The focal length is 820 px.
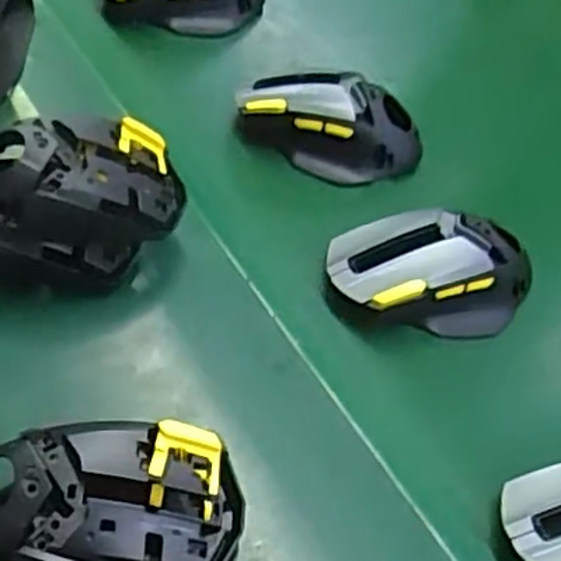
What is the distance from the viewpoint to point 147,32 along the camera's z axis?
61.3 centimetres

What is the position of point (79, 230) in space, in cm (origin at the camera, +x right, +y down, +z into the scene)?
(-10.2, -2.5, 41.5)

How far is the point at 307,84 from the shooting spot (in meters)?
0.54

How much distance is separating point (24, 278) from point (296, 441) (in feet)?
0.54

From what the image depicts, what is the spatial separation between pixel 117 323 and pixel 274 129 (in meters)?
0.17

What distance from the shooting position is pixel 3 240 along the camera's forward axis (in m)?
0.41

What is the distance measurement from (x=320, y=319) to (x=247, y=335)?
43mm

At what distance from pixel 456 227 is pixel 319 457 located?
0.15 metres

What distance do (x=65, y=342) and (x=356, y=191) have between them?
0.21m

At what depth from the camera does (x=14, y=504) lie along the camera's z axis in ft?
0.97

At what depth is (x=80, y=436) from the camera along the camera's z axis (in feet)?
1.02

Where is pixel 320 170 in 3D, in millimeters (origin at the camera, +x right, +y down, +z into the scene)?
(22, -65, 536)

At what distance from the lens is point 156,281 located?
1.490 feet

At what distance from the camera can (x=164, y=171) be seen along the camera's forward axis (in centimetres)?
45.6

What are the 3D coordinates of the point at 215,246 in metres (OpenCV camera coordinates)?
(-0.038, -0.018, 0.476)

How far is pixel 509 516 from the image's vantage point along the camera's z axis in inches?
14.86

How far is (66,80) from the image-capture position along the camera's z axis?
1.917 ft
